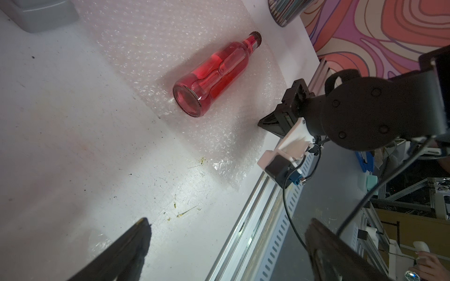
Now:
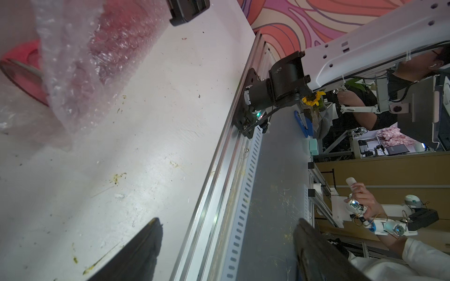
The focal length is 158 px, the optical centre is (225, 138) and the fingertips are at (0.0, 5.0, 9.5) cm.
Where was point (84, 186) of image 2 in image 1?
[186, 159]
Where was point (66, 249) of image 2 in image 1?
[172, 196]
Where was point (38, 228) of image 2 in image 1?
[163, 177]
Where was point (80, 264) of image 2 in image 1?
[176, 209]
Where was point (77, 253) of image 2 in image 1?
[176, 202]
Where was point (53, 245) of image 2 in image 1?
[167, 190]
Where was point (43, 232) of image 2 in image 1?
[164, 181]
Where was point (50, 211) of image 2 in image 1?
[169, 169]
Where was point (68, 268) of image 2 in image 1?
[171, 208]
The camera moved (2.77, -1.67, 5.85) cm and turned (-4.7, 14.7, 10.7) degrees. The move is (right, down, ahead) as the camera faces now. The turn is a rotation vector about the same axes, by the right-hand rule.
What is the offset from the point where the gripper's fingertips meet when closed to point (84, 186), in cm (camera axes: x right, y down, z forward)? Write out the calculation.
Same point in image 1: (186, 159)
Lens distortion: small
Without the rotation = (186, 159) rotated by (4.7, -14.7, -10.7) degrees = (144, 159)
Disparity in x = 144 - 84 = 60 px
Pixels from centre = 144 - 225 = -81 px
Depth = (focal length × move right - pixels from centre × move ahead) / disparity = (158 × 2.77 - (-81) × 5.85) / 60 = (437.66 - (-473.85)) / 60 = 911.51 / 60 = 15.2 cm
Right of the camera ≈ -13.6 cm
Down from the camera ≈ 4.4 cm
Offset = (right, down, depth) - fingertips = (-13.6, 4.4, 15.2) - (0.0, 5.0, 9.5) = (-13.6, -0.6, 5.7) cm
Would the fingertips close on that exact spot? no
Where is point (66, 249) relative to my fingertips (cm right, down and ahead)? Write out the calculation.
Same point in image 1: (172, 196)
Lens distortion: small
Without the rotation = (172, 196) rotated by (4.7, -14.7, -10.7) degrees = (137, 201)
Disparity in x = 137 - 66 = 71 px
Pixels from centre = 137 - 225 = -88 px
Depth = (focal length × move right - pixels from centre × move ahead) / disparity = (158 × 2.77 - (-88) × 5.85) / 71 = (437.66 - (-514.8)) / 71 = 952.46 / 71 = 13.4 cm
Right of the camera ≈ -13.6 cm
Down from the camera ≈ 8.9 cm
Offset = (right, down, depth) - fingertips = (-13.6, 8.9, 13.4) - (0.0, 5.0, 9.5) = (-13.6, 3.9, 3.9) cm
Would the fingertips close on that exact spot? no
